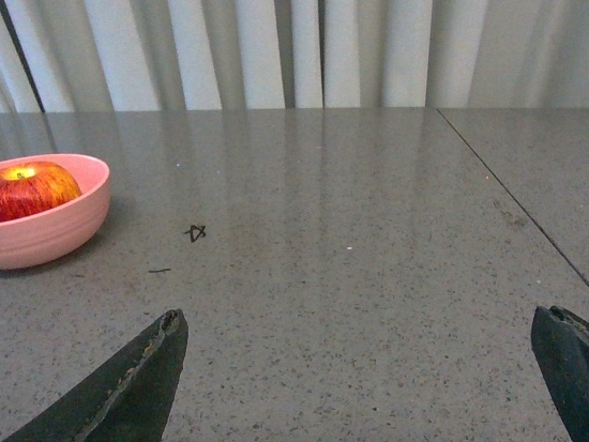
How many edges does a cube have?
Twelve edges
Tell me: the bowl located at [35, 233] or the surface at [332, 362], which is nearer the camera?
The surface at [332, 362]
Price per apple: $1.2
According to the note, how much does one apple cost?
$1.2 per apple
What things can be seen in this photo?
A pink bowl with a red and yellow apple in it, a grey speckled surface, a pale pleated backdrop and two dark gripper fingers are in view.
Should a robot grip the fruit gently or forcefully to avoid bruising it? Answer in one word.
Gently
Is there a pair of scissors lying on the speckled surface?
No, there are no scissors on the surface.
